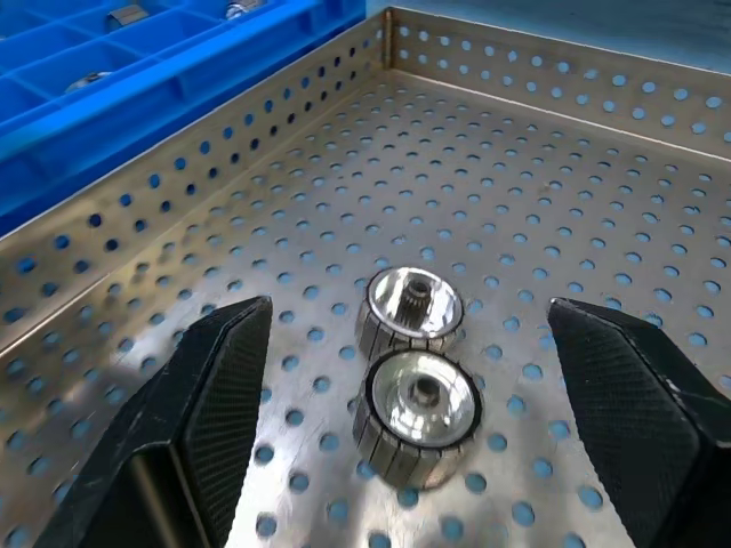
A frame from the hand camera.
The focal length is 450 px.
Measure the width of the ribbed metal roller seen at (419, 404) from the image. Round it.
4 centimeters wide.
